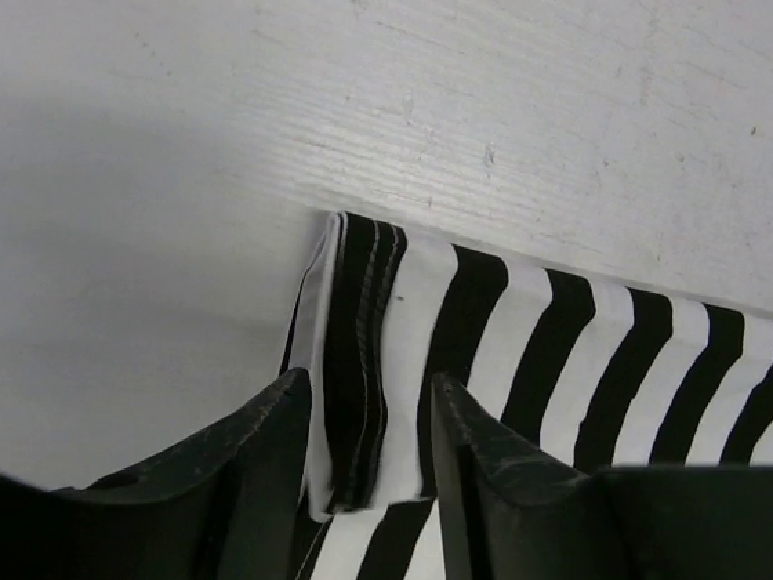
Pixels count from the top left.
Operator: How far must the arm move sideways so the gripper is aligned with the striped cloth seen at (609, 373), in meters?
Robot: right by 0.091 m
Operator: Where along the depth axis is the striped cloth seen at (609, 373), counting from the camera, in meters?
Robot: roughly 0.210 m
